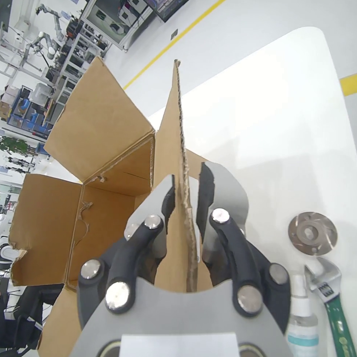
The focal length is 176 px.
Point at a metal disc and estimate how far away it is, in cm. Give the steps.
Pixel: (313, 232)
Opposite edges: (306, 254), (319, 213)
Span in pixels = √((319 - 306)² + (254 - 213)²) = 43 px
Real span ≈ 5.6 cm
Distance = focal length · real span / span in pixels = 176 · 5.6 / 43 = 22.9 cm
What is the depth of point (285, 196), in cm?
25.6
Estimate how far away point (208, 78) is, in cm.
138.3
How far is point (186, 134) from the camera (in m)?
0.463
